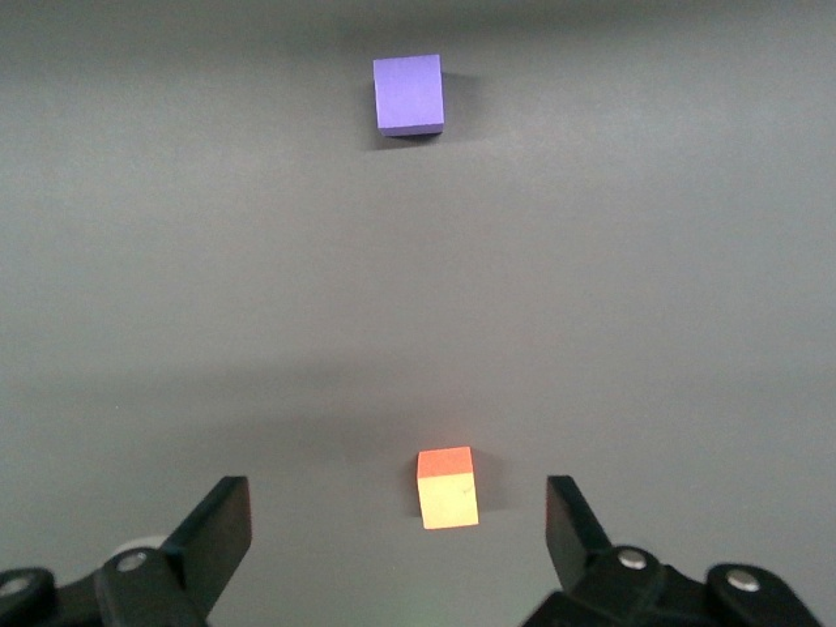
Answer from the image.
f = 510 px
Would a ruler show the orange block located at (446, 489) as wider than 0.11 meters?

no

What's the z-distance of the orange block located at (446, 489) from the camera? Report lengths in m. No need to be exact. Tell me briefly.

Close to 0.55 meters.

depth from camera for the purple block located at (409, 93)
Report lengths in m. No need to be exact. Tell me briefly.

It's 0.46 meters away.

